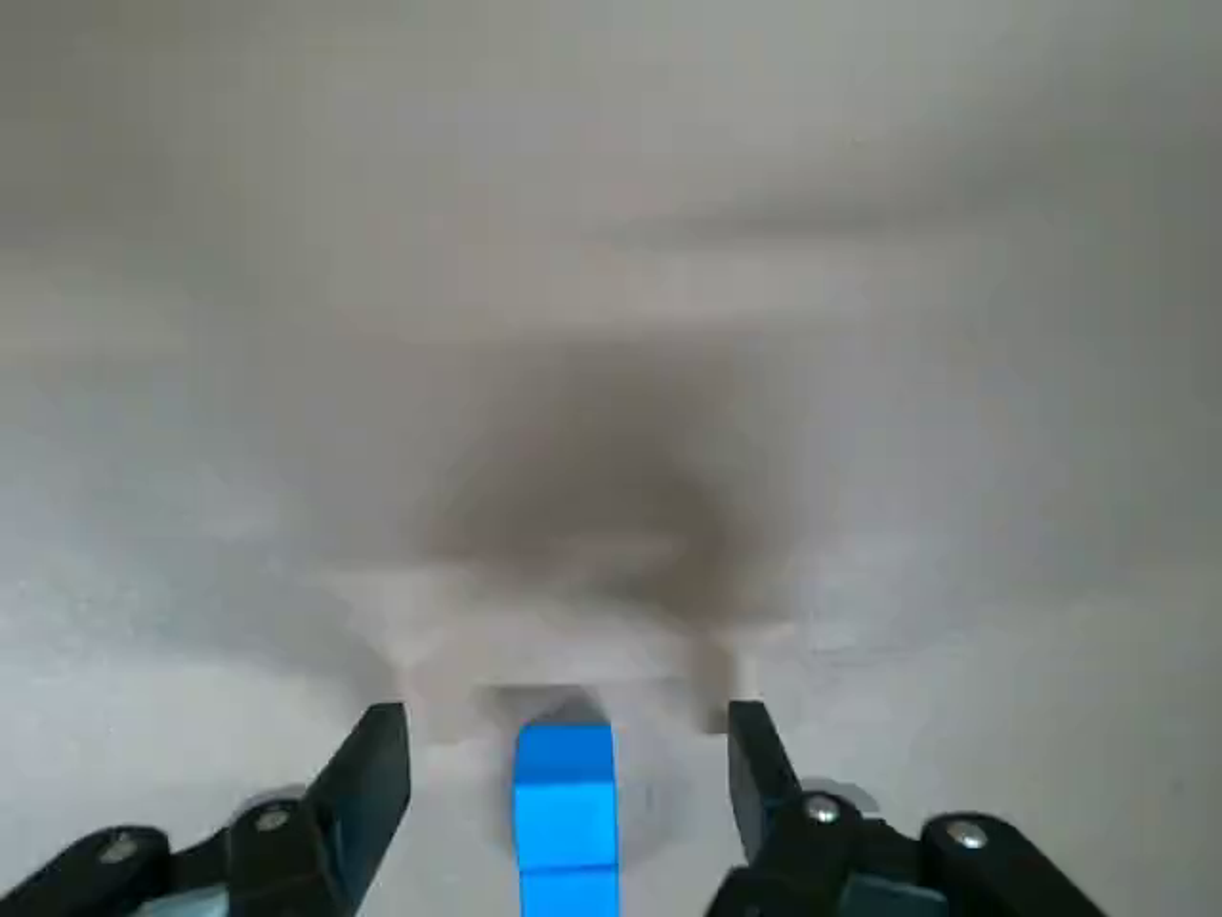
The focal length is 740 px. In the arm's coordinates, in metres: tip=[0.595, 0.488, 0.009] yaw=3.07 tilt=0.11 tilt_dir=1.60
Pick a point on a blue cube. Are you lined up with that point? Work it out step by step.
Blue cube: at (564, 799)
Where the gripper would land: (573, 720)
Error right in the image ≈ -0.001 m
Error up in the image ≈ -0.005 m
Image right, in the arm's axes = (cos(yaw), sin(yaw)) = (cos(3.07), sin(3.07)) = (-0.997, 0.072)
Image up, in the arm's axes = (-sin(yaw), cos(yaw)) = (-0.072, -0.997)
Move = error right · image right + error up · image up = -0.001 · (-0.997, 0.072) + (-0.005) · (-0.072, -0.997) = (0.001, 0.005) m
Target = tip + move = (0.595, 0.488) + (0.001, 0.005) = (0.596, 0.493) m
Distance to move = √(0.001² + 0.005²) = 0.005 m
Lined up (within 0.02 m)? 0.005 < 0.02, so yes
